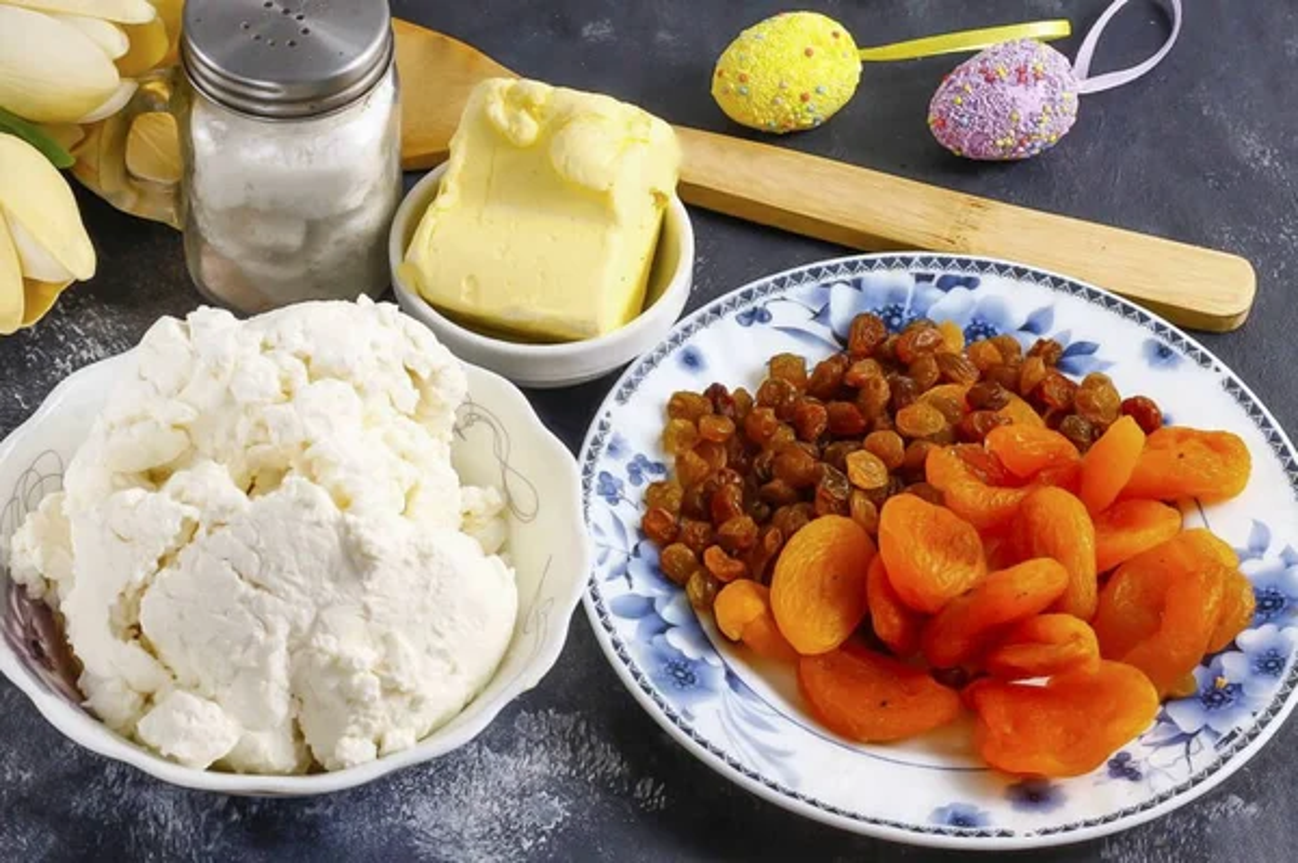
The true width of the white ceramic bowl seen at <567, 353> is 8.8 cm.
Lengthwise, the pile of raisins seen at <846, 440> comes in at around 14.7 cm.
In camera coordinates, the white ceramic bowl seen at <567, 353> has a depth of 78.5 cm.
